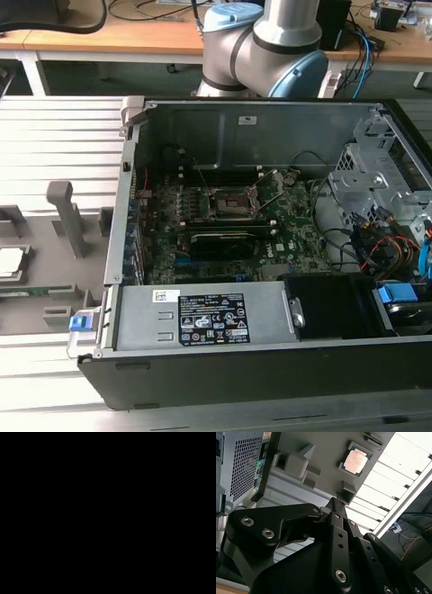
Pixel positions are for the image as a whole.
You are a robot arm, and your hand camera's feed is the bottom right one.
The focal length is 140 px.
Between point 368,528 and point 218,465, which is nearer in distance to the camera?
point 218,465

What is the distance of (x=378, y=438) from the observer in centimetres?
27.8

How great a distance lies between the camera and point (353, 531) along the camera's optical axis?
11.3 centimetres

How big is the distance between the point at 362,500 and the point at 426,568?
1.75 m

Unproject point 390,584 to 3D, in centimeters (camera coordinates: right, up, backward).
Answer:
(3.3, -3.5, -7.0)

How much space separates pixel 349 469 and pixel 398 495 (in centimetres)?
15.5

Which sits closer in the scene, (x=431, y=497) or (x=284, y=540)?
(x=284, y=540)

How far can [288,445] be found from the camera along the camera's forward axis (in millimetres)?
315

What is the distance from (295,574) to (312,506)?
6.3cm

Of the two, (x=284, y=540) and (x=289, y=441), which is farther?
(x=289, y=441)

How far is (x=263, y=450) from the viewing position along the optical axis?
0.29 metres

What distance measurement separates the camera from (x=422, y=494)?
1.20m

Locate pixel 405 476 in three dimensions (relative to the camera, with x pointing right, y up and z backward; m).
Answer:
(0.201, 0.091, -0.344)

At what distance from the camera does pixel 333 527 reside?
0.10 m

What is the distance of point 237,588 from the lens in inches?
39.28

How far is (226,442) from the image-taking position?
0.567 ft

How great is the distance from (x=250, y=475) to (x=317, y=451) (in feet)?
0.49
